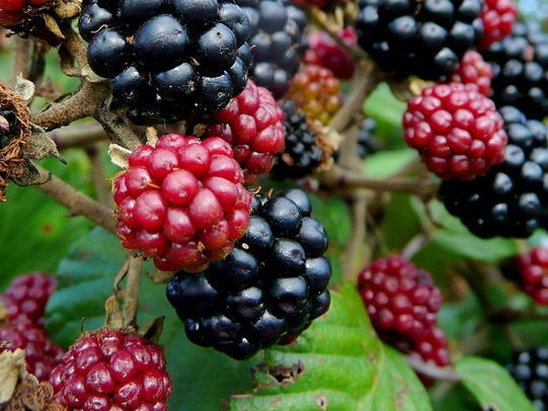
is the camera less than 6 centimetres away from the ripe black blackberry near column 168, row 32 No
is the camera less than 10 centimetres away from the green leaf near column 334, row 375 No
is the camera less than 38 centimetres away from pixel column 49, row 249 Yes
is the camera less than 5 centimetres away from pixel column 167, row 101 No
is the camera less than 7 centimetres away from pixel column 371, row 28 No
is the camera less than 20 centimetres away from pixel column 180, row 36 Yes
